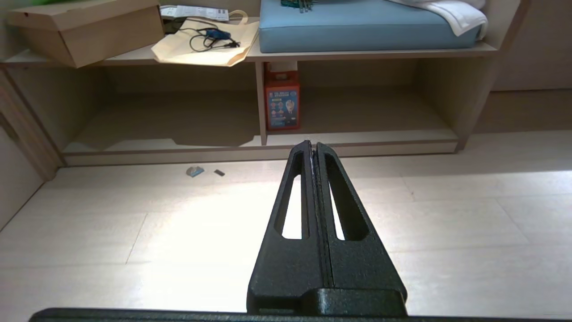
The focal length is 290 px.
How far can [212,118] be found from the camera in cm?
124.4

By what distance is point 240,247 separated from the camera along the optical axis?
878 millimetres

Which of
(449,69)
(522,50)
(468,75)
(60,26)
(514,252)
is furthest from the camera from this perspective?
(522,50)

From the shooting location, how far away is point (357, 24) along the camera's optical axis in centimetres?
87.7

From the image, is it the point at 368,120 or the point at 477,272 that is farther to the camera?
the point at 368,120

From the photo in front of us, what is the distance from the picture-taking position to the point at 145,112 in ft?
4.22

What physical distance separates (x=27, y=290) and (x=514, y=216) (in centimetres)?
144.8

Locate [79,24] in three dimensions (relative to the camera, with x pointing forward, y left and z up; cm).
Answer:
(79.2, 57.4, 38.4)

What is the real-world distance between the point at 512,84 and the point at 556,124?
335 millimetres

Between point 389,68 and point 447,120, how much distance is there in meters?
0.40

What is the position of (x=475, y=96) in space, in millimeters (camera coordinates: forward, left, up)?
(1042, -679, 241)

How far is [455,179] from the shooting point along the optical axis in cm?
106.8

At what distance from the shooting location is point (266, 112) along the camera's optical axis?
1134 millimetres

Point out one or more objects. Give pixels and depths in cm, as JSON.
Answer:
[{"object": "pale base board", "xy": [367, 135], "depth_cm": 116.8}]

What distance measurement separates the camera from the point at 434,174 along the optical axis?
1090 mm

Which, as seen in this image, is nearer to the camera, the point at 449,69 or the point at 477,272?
the point at 477,272

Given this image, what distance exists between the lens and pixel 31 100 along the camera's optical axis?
0.96 metres

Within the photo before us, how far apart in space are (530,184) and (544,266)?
0.36m
